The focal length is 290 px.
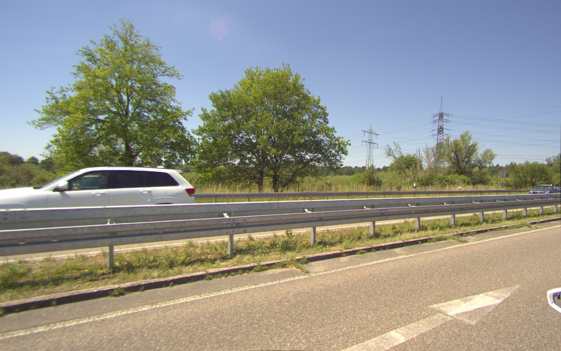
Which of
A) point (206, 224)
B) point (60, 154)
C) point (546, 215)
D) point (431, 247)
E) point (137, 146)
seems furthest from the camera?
point (60, 154)

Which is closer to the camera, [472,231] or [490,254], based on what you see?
[490,254]

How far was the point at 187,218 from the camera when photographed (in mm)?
4777

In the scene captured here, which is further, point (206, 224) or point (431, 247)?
point (431, 247)

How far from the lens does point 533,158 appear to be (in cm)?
7135

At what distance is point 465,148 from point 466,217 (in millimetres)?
55690

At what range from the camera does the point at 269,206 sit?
19.3ft

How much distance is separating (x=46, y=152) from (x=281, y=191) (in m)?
20.9

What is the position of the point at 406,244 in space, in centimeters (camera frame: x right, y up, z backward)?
(288, -150, -670)

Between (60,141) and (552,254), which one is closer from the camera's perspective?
(552,254)

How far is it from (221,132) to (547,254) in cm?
2283

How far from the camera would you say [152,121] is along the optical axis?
2228 cm

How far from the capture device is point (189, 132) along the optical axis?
21820mm

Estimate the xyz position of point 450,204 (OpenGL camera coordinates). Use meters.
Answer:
(5.33, -0.82, -9.12)

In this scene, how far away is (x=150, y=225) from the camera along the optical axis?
445 cm

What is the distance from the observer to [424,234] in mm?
7467

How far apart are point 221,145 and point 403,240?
23.2 meters

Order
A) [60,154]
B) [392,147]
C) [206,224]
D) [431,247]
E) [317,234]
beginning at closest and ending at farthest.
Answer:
[206,224]
[431,247]
[317,234]
[60,154]
[392,147]

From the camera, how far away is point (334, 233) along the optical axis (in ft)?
24.2

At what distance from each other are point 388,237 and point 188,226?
4.56m

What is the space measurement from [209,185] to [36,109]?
18.2 metres

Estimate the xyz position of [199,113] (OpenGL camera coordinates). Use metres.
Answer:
(-7.58, 5.64, -26.21)

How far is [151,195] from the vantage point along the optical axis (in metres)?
7.15
